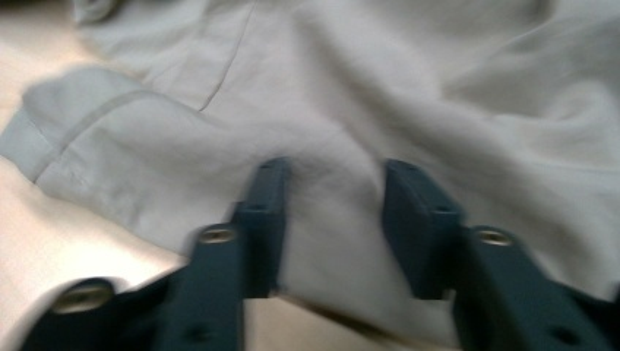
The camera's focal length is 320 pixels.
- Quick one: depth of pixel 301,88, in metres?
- 0.165 m
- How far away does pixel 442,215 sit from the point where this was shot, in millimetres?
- 74 mm
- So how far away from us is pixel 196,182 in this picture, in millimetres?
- 137 mm
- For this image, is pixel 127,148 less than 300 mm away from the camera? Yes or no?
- yes
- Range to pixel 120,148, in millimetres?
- 140 mm
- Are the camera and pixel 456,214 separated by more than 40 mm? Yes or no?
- yes
